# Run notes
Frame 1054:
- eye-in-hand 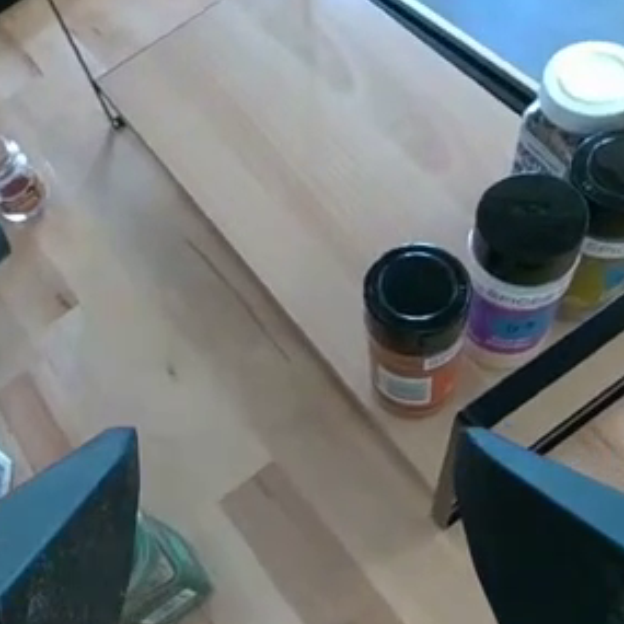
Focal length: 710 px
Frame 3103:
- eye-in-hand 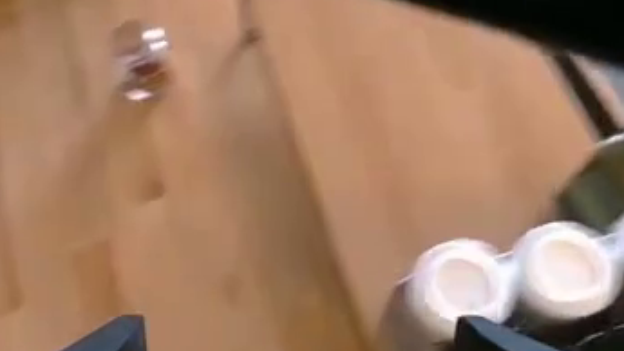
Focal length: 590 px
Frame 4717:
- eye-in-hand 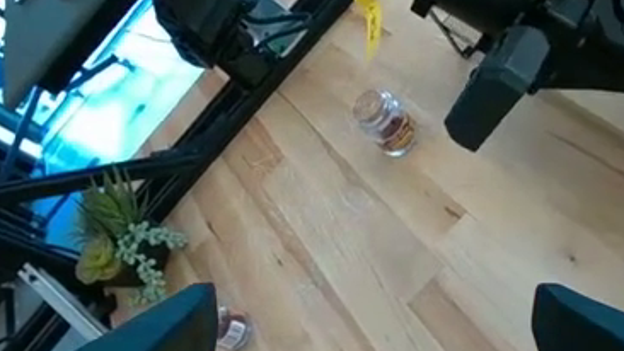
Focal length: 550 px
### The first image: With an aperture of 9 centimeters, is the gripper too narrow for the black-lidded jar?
No

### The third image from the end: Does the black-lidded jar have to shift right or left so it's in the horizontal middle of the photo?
Left

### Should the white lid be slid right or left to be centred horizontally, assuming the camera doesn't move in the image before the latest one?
Left

